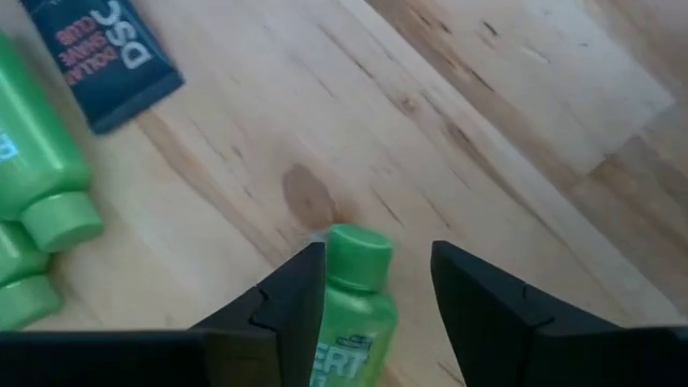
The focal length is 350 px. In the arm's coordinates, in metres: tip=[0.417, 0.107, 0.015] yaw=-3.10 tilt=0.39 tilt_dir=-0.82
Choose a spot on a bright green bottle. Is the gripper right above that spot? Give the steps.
Bright green bottle: at (44, 168)
Spot straight below the gripper: (385, 251)
Gap right in the image ≈ -0.127 m
Gap up in the image ≈ 0.027 m
Image right, in the arm's axes = (cos(yaw), sin(yaw)) = (cos(-3.10), sin(-3.10)) = (-0.999, -0.042)
Image up, in the arm's axes = (-sin(yaw), cos(yaw)) = (0.042, -0.999)
Move = gap right × image right + gap up × image up = -0.127 × (-0.999, -0.042) + 0.027 × (0.042, -0.999) = (0.128, -0.022) m
New position = tip + move = (0.417, 0.107) + (0.128, -0.022) = (0.545, 0.085) m
Length of the move = √(0.128² + (-0.022)²) = 0.130 m
Lined up (within 0.02 m)? 0.130 ≥ 0.02, so no
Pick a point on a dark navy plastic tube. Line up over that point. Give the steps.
Dark navy plastic tube: at (120, 73)
Spot straight below the gripper: (385, 251)
Gap right in the image ≈ -0.104 m
Gap up in the image ≈ 0.063 m
Image right, in the arm's axes = (cos(yaw), sin(yaw)) = (cos(-3.10), sin(-3.10)) = (-0.999, -0.042)
Image up, in the arm's axes = (-sin(yaw), cos(yaw)) = (0.042, -0.999)
Move = gap right × image right + gap up × image up = -0.104 × (-0.999, -0.042) + 0.063 × (0.042, -0.999) = (0.107, -0.059) m
New position = tip + move = (0.417, 0.107) + (0.107, -0.059) = (0.524, 0.048) m
Length of the move = √(0.107² + (-0.059)²) = 0.122 m
Already lined up (within 0.02 m)? 0.122 ≥ 0.02, so no
